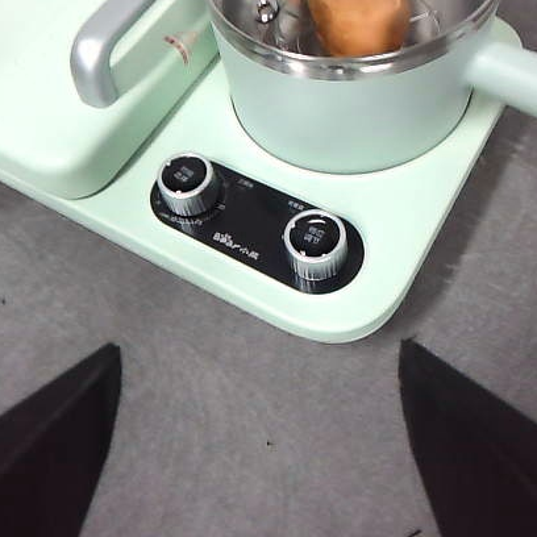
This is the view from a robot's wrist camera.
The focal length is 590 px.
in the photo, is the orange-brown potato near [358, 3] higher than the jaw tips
Yes
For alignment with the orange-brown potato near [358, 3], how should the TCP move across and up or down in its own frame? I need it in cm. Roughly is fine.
Right by 5cm, up by 6cm
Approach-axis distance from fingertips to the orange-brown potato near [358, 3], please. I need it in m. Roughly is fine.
About 0.23m
